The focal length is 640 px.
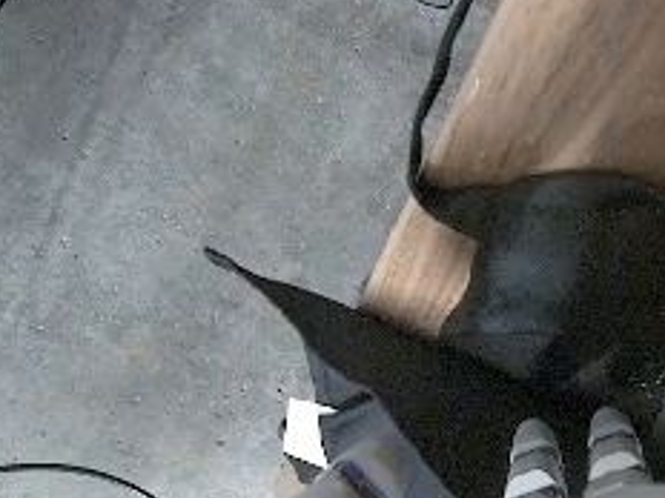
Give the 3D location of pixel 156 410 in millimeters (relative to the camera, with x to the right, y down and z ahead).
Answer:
(-202, 186, 856)

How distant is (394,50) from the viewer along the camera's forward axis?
1.103 metres

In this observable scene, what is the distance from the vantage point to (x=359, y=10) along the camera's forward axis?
1123mm

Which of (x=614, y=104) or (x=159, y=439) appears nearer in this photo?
(x=614, y=104)

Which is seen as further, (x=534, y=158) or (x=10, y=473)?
(x=10, y=473)

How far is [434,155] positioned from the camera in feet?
0.535

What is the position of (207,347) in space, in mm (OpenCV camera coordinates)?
(-148, 121, 891)

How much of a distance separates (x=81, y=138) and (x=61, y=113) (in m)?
0.041

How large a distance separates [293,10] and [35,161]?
1.373 ft

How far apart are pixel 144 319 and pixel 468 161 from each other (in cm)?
79.2

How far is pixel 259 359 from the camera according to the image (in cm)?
89.2

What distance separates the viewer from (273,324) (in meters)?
0.911

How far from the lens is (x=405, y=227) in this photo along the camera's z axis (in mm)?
203

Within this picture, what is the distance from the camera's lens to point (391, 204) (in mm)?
1000

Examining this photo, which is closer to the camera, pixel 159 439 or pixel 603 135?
pixel 603 135

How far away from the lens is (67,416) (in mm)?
844

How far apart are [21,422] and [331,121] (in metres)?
0.539

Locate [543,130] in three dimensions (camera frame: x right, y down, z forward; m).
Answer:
(0.047, -0.025, 0.140)

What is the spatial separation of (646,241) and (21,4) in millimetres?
1059

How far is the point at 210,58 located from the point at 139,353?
0.414 m

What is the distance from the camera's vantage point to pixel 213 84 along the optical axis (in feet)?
3.396
